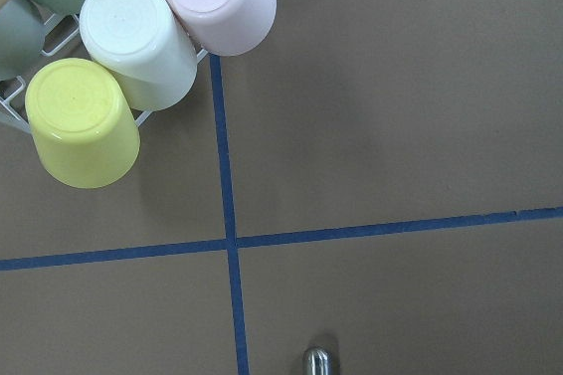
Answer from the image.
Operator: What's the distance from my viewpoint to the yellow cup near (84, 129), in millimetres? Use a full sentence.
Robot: The yellow cup near (84, 129) lies at roughly 281 millimetres from the camera.
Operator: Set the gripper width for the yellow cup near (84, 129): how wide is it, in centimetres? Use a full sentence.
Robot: Edge to edge, the yellow cup near (84, 129) spans 6.2 centimetres.
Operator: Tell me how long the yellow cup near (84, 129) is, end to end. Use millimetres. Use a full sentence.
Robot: The longest measurement of the yellow cup near (84, 129) is around 93 millimetres.
